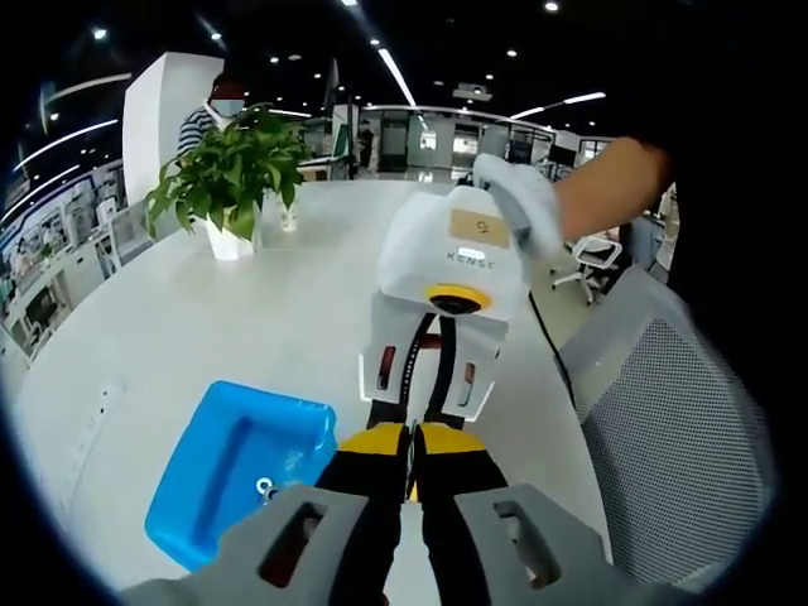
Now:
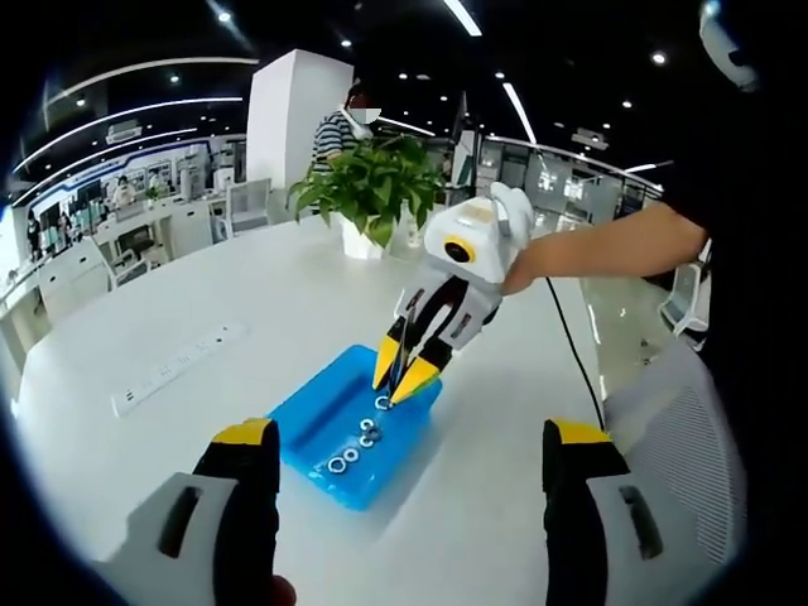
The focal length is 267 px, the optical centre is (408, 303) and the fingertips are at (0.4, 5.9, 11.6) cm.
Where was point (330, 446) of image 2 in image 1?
[234, 520]
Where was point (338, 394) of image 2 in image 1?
[223, 451]
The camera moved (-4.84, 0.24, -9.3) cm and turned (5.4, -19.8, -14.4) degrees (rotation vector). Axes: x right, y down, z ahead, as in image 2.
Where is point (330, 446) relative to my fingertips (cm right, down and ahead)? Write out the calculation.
Match in image 1: (234, 520)
Lens distortion: too large to triangulate
Estimated depth ≈ 24.5 cm
Right of the camera ≈ -8.3 cm
Down from the camera ≈ 15.2 cm
From the fingertips = (right, down, depth) - fingertips = (-8.3, 15.2, 24.5) - (0.4, 5.9, 11.6) = (-8.7, 9.3, 12.9) cm
Would closing now pinch that exact spot? no
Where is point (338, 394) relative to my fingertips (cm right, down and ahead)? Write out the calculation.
Match in image 1: (223, 451)
Lens distortion: too large to triangulate
Estimated depth ≈ 30.3 cm
Right of the camera ≈ -8.4 cm
Down from the camera ≈ 11.1 cm
From the fingertips = (right, down, depth) - fingertips = (-8.4, 11.1, 30.3) - (0.4, 5.9, 11.6) = (-8.8, 5.2, 18.7) cm
Would closing now pinch that exact spot? no
